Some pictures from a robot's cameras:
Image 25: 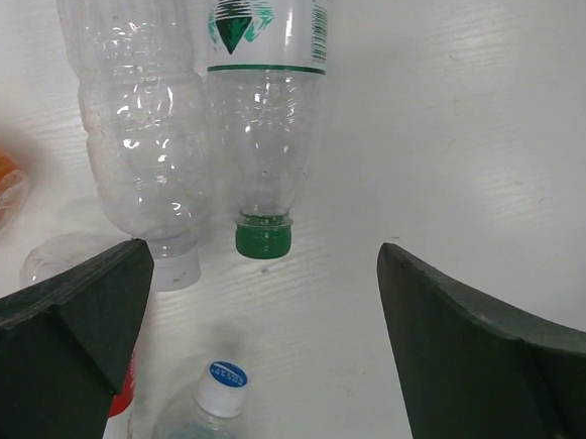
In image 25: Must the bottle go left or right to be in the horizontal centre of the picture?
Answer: right
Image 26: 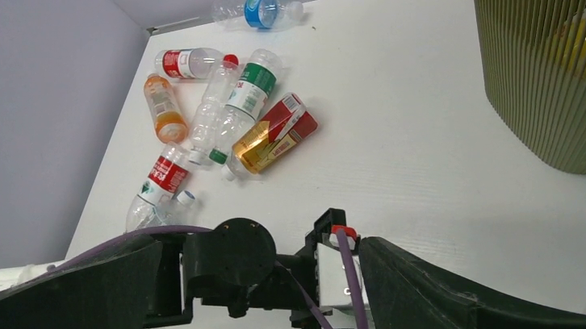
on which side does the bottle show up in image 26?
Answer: left
